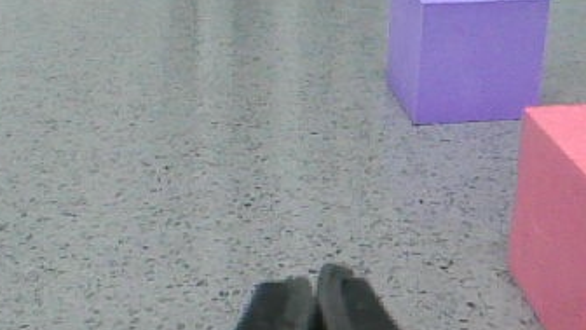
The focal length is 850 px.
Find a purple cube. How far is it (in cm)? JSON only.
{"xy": [466, 55], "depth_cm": 39.6}
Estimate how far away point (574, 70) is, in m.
0.482
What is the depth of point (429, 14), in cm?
38.6
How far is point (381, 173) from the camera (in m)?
0.358
